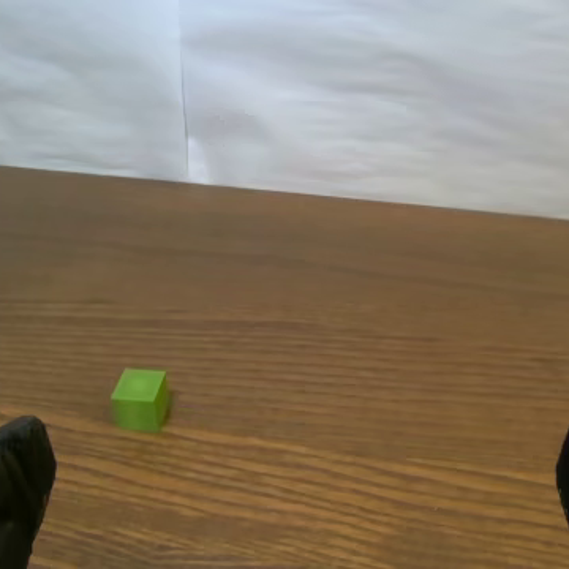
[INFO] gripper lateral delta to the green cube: 11 centimetres to the left.
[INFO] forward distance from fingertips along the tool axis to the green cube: 14 centimetres.
